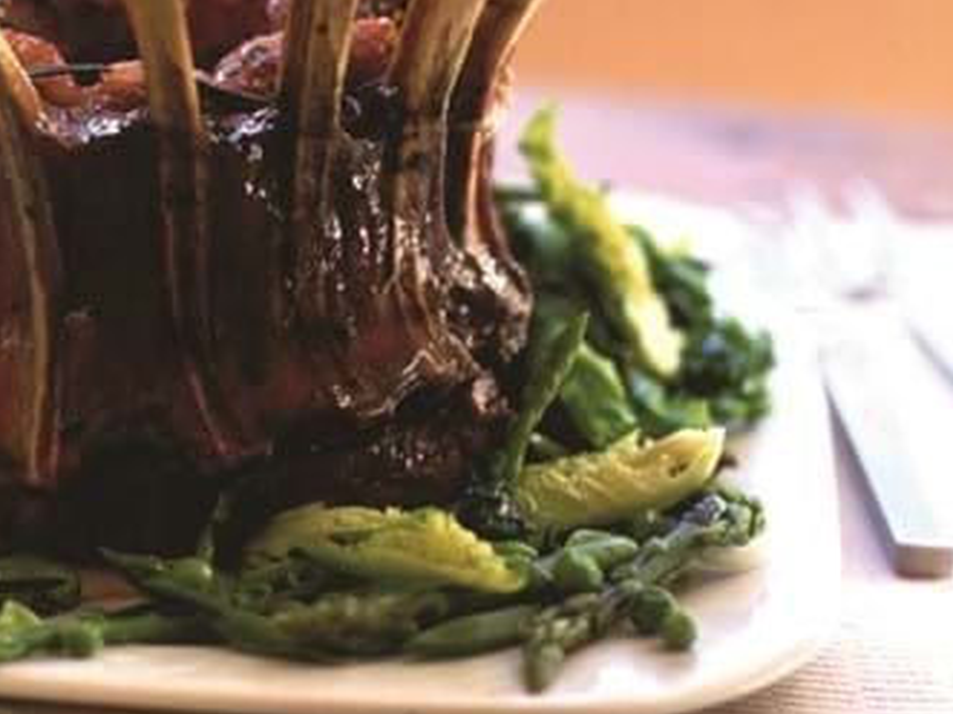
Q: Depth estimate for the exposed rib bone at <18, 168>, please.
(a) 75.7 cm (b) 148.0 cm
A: a
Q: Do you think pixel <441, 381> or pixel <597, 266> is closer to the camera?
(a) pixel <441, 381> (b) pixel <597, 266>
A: a
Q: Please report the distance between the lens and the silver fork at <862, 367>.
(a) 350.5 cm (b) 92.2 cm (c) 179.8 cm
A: b
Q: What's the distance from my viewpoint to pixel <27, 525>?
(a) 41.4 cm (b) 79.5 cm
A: b
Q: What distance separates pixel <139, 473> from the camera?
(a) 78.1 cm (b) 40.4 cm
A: a
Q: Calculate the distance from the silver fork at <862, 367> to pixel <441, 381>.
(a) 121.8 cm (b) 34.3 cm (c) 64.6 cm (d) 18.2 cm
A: d
